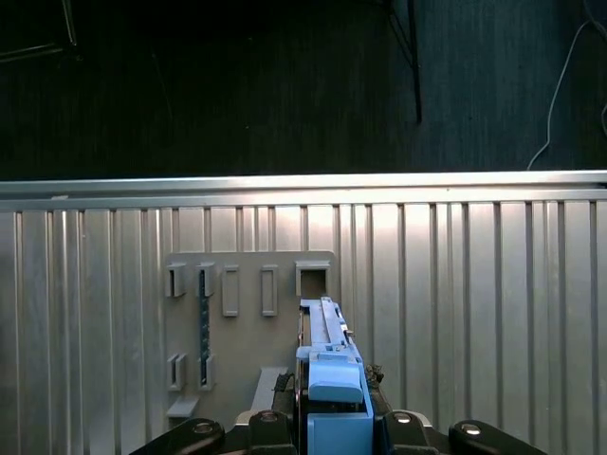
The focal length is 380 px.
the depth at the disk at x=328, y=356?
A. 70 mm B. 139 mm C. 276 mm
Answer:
B
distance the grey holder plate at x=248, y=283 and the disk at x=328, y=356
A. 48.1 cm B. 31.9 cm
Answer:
B
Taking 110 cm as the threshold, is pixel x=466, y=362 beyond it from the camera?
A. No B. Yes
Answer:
A
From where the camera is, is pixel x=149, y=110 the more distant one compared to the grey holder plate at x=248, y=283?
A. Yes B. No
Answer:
A
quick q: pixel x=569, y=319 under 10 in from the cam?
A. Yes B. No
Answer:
B
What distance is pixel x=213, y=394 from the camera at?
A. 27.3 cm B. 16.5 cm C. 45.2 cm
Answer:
C
